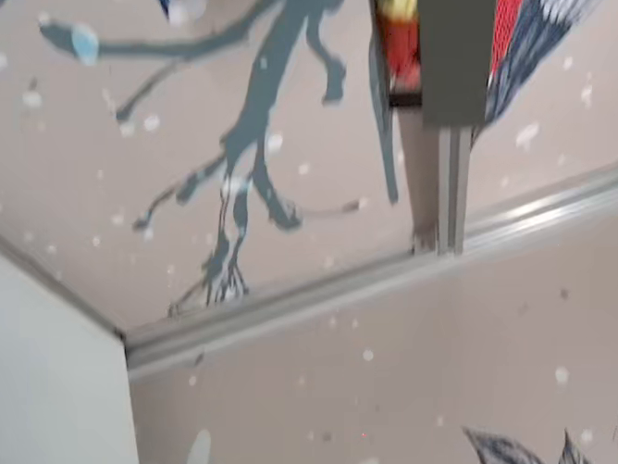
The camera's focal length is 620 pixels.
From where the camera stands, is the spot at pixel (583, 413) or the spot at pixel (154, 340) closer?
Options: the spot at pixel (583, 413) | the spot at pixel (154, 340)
the spot at pixel (583, 413)
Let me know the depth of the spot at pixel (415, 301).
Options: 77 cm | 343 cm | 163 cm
77 cm
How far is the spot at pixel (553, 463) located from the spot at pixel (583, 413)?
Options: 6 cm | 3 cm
6 cm
